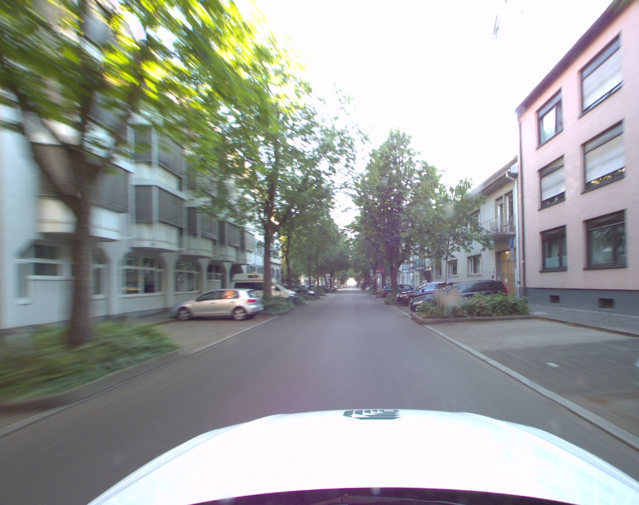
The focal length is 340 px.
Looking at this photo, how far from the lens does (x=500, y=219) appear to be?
20.8 metres

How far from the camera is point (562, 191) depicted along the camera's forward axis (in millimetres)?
14025

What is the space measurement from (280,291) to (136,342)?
1764cm

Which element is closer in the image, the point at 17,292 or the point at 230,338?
the point at 230,338

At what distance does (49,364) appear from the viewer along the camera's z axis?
18.3ft

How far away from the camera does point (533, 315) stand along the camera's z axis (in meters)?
11.9

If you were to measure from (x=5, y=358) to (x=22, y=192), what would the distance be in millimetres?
8624

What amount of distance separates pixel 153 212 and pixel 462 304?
14.7 meters

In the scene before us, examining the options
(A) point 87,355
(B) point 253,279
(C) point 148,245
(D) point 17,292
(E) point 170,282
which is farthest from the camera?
(B) point 253,279

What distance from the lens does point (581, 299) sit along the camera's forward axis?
12.3m

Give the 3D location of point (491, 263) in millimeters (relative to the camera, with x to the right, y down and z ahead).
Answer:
(11576, 743, 21510)

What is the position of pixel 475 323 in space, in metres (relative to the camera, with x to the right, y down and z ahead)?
(5.58, 2.50, 11.34)

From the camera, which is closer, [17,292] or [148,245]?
[17,292]

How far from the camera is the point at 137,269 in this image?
18892 mm

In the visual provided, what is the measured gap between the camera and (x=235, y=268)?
34249 mm

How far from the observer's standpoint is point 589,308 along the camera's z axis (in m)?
11.9

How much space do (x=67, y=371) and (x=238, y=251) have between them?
86.3 ft

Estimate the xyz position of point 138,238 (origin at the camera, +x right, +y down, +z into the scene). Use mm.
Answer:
(-8350, -576, 17766)

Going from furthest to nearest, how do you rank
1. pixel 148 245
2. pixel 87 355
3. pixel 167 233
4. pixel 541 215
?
1. pixel 167 233
2. pixel 148 245
3. pixel 541 215
4. pixel 87 355

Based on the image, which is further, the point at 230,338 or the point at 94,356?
the point at 230,338

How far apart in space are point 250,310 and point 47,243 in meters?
7.57

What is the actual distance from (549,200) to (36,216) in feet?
67.1

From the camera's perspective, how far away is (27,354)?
603 centimetres
